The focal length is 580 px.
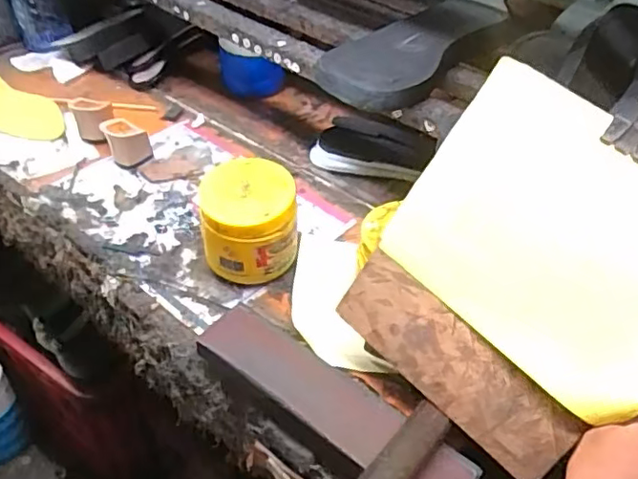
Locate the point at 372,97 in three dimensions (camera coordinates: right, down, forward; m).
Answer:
(0.048, -0.128, 0.517)

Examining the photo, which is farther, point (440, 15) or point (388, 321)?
point (440, 15)

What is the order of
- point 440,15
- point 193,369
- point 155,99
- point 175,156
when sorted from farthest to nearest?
point 155,99, point 175,156, point 440,15, point 193,369

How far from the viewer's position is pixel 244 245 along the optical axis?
0.537 meters

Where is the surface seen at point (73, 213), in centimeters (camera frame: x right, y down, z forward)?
(-27.1, -2.9, 64.3)

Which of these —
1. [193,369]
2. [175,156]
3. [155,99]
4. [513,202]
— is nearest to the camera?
[513,202]

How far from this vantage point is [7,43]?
0.870 meters

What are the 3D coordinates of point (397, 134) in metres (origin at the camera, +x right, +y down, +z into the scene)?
(0.102, -0.137, 0.749)

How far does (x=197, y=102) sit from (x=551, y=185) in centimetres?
54.2

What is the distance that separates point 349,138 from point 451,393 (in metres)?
0.404

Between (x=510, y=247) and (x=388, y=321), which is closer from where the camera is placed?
(x=510, y=247)

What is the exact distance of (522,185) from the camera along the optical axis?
0.425 m

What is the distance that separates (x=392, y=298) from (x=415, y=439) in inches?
4.29

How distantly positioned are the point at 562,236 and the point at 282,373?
24.7cm

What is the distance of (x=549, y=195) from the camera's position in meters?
0.416

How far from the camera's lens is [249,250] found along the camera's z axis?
1.778 ft

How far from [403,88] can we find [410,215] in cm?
14.0

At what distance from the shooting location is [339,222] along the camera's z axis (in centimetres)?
66.1

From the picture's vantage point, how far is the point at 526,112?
0.412 m

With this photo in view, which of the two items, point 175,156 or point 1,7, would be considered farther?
point 1,7

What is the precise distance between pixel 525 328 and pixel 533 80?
0.177m

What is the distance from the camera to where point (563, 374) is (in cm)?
40.1

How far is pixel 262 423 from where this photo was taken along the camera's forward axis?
1.633 ft
